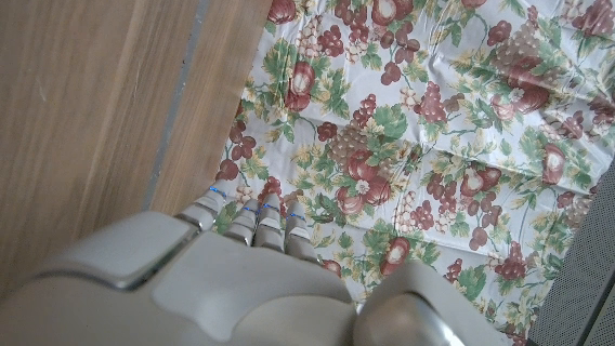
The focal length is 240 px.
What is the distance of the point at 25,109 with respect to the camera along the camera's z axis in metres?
0.122

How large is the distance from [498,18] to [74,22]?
0.678 meters

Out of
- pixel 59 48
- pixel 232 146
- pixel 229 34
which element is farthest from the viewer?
pixel 232 146

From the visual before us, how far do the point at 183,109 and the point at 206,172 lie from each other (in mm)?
180

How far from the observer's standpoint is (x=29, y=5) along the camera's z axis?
4.41 inches

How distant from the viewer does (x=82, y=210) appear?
18.0 cm

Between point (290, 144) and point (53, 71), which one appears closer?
point (53, 71)

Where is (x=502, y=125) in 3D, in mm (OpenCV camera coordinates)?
(446, -98, 556)

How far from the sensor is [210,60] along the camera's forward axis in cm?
30.7

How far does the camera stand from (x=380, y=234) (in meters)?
0.542

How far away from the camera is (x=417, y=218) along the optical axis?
553 mm

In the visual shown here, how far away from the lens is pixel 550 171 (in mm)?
553

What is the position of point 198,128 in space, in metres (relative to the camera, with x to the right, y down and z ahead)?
(-0.153, -0.057, 0.340)

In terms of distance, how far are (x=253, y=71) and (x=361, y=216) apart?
0.367 m

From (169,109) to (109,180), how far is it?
8.8cm

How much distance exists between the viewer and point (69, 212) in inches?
6.63

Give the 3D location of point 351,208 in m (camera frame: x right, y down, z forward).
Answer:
(0.099, 0.075, 0.542)

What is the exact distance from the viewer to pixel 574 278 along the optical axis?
1.037 m

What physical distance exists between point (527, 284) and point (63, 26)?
2.881 feet

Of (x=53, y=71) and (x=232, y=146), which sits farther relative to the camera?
(x=232, y=146)

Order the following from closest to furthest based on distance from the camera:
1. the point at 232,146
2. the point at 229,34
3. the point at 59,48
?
the point at 59,48
the point at 229,34
the point at 232,146

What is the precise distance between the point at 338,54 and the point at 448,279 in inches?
21.36

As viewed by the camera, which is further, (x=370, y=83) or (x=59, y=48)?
(x=370, y=83)
